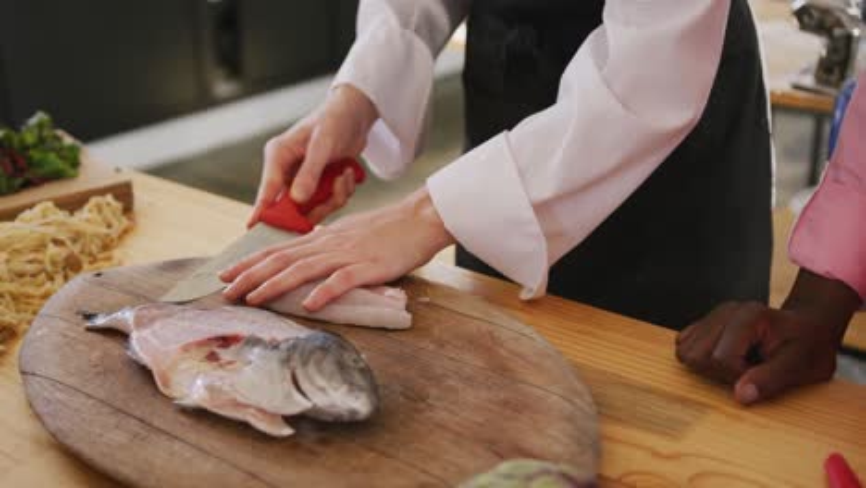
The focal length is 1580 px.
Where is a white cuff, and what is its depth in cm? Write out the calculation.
Position in the image: (493, 213)
Edges: (461, 158), (541, 294)
Span in pixels = √((541 − 461)² + (294 − 158)²) = 158 px
Real span ≈ 13.0 cm
Depth = focal length × real span ÷ span in pixels = 1580 × 13.0 ÷ 158 = 130.0 cm
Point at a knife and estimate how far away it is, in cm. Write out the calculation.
Position in the image: (263, 233)
Edges: (169, 302), (358, 163)
Span in pixels = √((358 − 169)² + (302 − 163)²) = 235 px
Real span ≈ 20.0 cm
Depth = focal length × real span ÷ span in pixels = 1580 × 20.0 ÷ 235 = 134.5 cm
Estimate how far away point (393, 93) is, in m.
1.505
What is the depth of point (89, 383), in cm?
114.3
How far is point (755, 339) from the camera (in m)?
1.226
